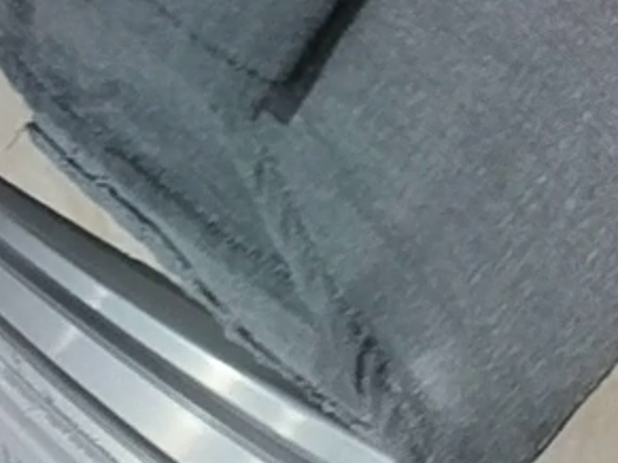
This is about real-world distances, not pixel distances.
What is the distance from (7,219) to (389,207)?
13.2 cm

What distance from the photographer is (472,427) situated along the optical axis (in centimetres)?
9.6

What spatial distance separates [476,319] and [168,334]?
0.08 metres

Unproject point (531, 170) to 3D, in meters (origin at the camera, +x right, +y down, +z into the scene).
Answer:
(0.027, -0.007, 0.085)

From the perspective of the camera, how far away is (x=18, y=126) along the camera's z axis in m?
0.17

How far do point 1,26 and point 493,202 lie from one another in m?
0.12

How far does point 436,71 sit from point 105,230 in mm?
94

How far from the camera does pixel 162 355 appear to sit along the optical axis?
0.16m

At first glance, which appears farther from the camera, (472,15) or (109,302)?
(109,302)

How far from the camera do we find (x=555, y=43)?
0.260 feet

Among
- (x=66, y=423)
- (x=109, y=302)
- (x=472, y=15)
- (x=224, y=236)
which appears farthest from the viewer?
(x=66, y=423)

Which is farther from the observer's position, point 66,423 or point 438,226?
point 66,423

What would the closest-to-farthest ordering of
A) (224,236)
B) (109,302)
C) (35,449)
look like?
1. (224,236)
2. (109,302)
3. (35,449)

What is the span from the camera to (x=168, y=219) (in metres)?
0.13

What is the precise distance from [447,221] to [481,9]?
0.03 m

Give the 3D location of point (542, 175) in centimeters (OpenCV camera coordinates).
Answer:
(2.8, -0.7, 8.5)

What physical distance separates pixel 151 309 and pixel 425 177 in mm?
81

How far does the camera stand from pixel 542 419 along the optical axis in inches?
3.57

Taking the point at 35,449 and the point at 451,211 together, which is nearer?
the point at 451,211

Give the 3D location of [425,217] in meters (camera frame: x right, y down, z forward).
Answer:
(0.016, -0.002, 0.096)

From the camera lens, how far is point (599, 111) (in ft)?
0.26

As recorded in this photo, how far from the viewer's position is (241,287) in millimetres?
127

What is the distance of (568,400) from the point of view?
8.8 cm
